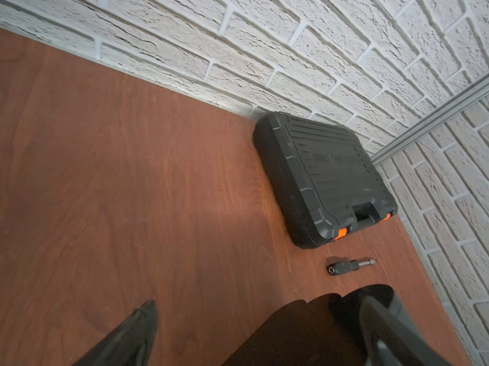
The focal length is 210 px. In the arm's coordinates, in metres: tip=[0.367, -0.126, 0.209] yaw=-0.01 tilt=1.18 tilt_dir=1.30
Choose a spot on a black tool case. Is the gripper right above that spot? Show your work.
Black tool case: at (333, 197)
Where the gripper would land: (168, 332)
Error right in the image ≈ 0.235 m
Error up in the image ≈ 0.206 m
Image right, in the arm's axes = (cos(yaw), sin(yaw)) = (cos(-0.01), sin(-0.01)) = (1.000, -0.010)
Image up, in the arm's axes = (-sin(yaw), cos(yaw)) = (0.010, 1.000)
Move = error right × image right + error up × image up = 0.235 × (1.000, -0.010) + 0.206 × (0.010, 1.000) = (0.237, 0.204) m
Target = tip + move = (0.367, -0.126) + (0.237, 0.204) = (0.604, 0.078) m
Distance to move = √(0.237² + 0.204²) = 0.313 m
Lined up (within 0.02 m)? 0.313 ≥ 0.02, so no
